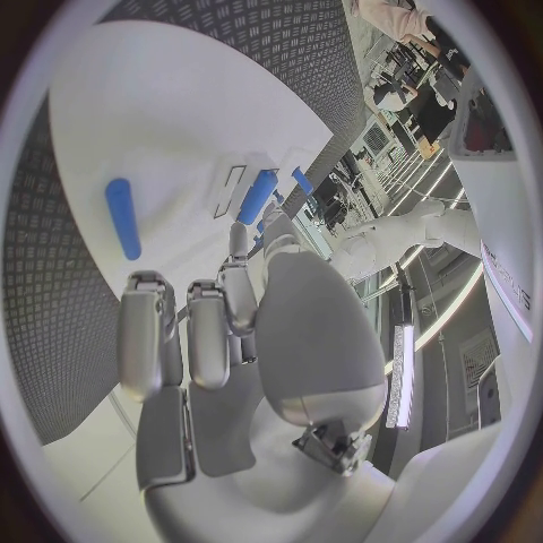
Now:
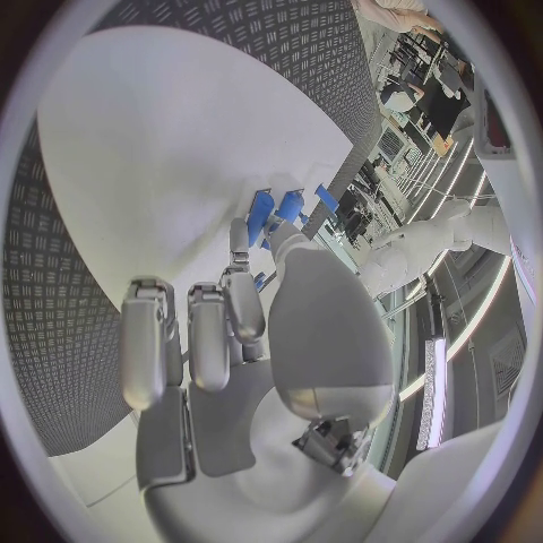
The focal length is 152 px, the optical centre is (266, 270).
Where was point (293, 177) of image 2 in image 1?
[269, 157]
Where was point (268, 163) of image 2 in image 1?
[245, 143]
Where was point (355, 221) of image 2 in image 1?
[334, 209]
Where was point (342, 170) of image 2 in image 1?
[321, 157]
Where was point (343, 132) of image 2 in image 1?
[322, 121]
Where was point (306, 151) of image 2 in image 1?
[283, 134]
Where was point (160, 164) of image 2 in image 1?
[149, 137]
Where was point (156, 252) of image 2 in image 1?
[140, 217]
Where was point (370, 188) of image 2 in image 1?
[350, 178]
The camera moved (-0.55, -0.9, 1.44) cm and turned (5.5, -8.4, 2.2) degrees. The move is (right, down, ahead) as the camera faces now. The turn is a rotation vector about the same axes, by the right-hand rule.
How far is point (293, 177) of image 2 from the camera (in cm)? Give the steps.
In image 1: (269, 157)
Lens distortion: too large to triangulate
Estimated depth ≈ 15.6 cm
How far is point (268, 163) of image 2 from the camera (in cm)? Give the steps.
In image 1: (245, 143)
Lens distortion: too large to triangulate
Estimated depth ≈ 11.3 cm
